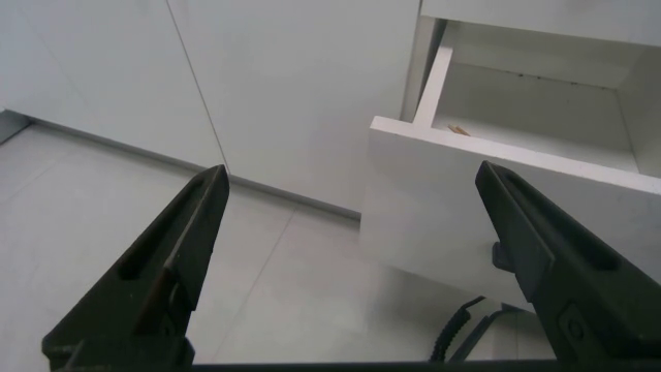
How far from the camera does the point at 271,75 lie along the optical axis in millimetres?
553

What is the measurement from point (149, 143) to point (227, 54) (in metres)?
0.40

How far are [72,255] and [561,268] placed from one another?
97.7 centimetres

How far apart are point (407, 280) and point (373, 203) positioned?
475 mm

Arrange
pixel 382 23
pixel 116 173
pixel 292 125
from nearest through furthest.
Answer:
pixel 382 23, pixel 292 125, pixel 116 173

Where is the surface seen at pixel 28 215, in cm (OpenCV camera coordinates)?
(-76.9, 6.9, 86.3)

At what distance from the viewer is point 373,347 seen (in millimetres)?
661

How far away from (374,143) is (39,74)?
87.6 cm

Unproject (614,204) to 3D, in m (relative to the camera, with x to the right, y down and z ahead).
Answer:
(0.199, 0.011, 0.233)

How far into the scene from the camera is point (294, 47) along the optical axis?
0.50 metres

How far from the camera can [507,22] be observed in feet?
1.26

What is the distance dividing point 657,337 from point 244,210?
84.3 centimetres

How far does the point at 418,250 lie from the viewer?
0.36 metres

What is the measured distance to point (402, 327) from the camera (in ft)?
2.24

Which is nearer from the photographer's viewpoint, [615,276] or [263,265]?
[615,276]

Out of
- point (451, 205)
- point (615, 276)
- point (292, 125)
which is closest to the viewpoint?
point (615, 276)

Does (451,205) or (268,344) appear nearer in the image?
(451,205)

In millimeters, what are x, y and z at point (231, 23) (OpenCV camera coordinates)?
(-144, -248, 505)

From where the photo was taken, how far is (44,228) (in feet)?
2.75

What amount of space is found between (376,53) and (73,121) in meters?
0.82

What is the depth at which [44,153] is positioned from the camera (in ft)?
3.26

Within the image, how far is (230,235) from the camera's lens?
818 mm

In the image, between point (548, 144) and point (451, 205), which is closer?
point (451, 205)
